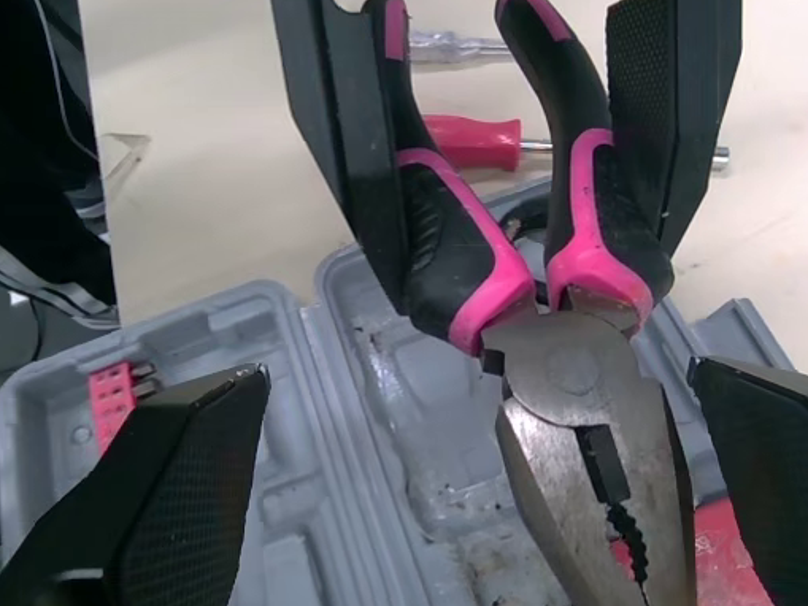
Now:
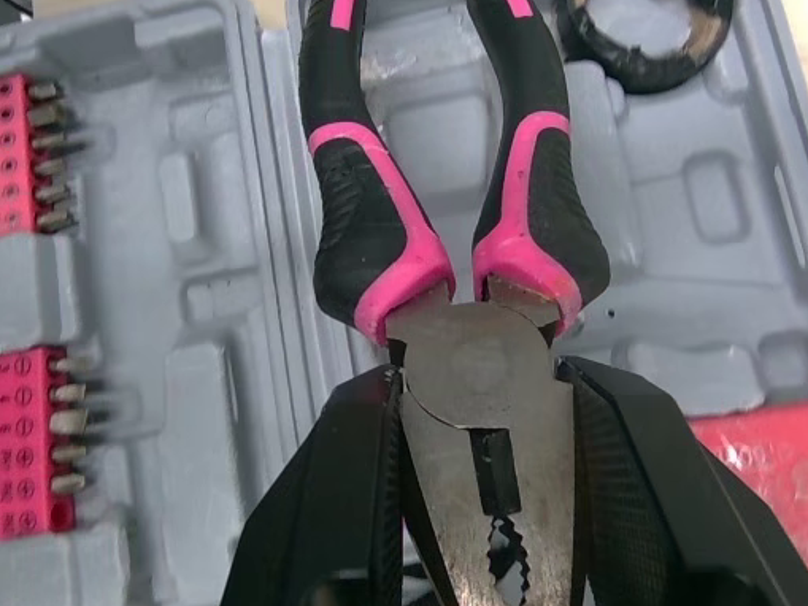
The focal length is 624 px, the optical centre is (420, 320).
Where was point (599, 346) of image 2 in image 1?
hidden
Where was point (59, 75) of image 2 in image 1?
[150, 357]
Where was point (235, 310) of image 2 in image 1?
[304, 508]
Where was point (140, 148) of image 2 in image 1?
hidden
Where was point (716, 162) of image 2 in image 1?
hidden
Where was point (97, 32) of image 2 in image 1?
[181, 324]
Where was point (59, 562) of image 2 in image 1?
out of view
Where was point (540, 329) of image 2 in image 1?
on the gripper
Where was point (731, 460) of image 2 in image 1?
hidden
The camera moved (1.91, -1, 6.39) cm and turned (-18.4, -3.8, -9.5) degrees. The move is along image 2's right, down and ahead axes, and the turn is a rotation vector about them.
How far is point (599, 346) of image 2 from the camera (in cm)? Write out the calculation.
In image 1: hidden, so can't triangulate
Depth ≈ 15.5 cm
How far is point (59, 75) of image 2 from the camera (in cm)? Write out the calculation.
In image 1: (150, 357)
Lens distortion: small
With the camera's turn undone = (150, 357) rotated by (18.4, 3.8, 9.5) degrees = (202, 112)
Parallax in x = 202 - 59 = 143 px
Pixels from centre = 202 - 420 = -218 px
Depth = (focal length · move right - pixels from centre · move ahead) / parallax = (624 · 1.91 - (-218) · 6.39) / 143 = (1191.84 - (-1393.02)) / 143 = 2584.86 / 143 = 18.1 cm
